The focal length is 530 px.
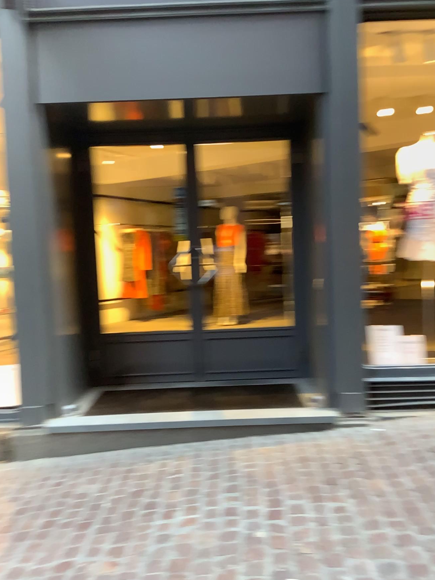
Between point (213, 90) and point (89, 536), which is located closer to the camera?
point (89, 536)

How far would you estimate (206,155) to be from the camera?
463 cm

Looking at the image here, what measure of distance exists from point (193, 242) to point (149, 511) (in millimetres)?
2467

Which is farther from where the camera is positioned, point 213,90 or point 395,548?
point 213,90

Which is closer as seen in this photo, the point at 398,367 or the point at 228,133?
the point at 398,367

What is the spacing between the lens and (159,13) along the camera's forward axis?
3579mm

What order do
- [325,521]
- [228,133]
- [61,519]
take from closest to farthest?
[325,521] < [61,519] < [228,133]

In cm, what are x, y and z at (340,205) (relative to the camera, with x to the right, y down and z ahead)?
(85, -58, 364)

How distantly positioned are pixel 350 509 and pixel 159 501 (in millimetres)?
1014

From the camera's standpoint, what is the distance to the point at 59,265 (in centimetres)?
392

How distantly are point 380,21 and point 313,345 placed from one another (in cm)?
261

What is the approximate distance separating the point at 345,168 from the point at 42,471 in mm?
2868

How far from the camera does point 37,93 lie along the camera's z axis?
3.69 m

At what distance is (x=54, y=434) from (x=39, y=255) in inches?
51.1

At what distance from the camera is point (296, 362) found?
4.75 meters

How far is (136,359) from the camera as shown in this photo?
473 centimetres

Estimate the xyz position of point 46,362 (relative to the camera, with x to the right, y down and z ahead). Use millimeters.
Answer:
(-1221, 518, 3806)

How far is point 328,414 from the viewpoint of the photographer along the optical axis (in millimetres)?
3726

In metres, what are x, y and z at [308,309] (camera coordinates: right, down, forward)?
(0.81, 0.18, 4.69)

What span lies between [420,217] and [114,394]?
280 cm

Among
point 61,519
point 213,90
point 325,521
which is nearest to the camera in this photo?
point 325,521

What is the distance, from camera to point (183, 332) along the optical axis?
4.71 m

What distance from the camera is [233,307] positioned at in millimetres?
4738
